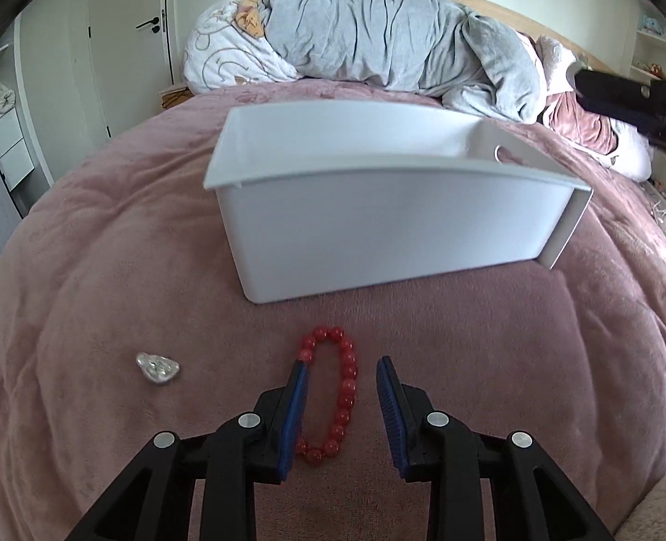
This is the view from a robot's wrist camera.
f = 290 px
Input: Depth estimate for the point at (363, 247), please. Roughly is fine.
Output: 17 cm
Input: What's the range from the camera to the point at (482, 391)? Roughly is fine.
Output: 14 cm
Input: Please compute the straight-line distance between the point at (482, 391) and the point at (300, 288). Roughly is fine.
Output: 13 cm
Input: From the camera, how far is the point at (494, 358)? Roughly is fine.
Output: 16 cm
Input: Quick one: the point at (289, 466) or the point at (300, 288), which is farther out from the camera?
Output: The point at (300, 288)
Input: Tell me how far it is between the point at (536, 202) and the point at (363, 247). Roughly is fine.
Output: 14 cm
